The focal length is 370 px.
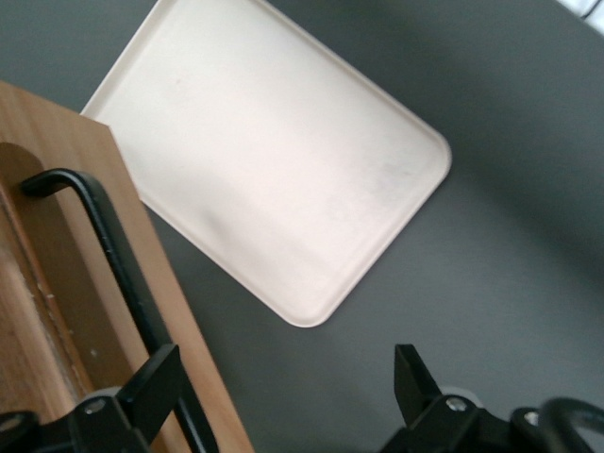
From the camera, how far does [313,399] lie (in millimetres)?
434

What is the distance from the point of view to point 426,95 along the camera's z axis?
397 millimetres

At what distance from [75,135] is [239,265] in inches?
9.20

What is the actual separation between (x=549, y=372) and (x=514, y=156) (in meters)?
0.24

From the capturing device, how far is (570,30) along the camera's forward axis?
0.38 meters

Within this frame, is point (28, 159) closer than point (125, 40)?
Yes

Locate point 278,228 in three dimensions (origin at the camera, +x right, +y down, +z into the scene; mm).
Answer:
(-32, 2, 424)

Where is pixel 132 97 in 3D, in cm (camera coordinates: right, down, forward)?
(-20.8, -15.5, 43.2)

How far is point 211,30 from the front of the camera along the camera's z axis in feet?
1.37

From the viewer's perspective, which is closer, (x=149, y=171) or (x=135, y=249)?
(x=135, y=249)

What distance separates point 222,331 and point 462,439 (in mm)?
394

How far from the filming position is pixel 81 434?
0.09 m

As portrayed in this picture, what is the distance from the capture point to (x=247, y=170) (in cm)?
42.3

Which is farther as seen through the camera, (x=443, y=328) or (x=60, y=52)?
(x=60, y=52)

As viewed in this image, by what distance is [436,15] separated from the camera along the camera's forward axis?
1.281 feet

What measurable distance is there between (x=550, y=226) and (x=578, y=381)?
0.574ft

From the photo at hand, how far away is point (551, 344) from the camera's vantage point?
399 mm
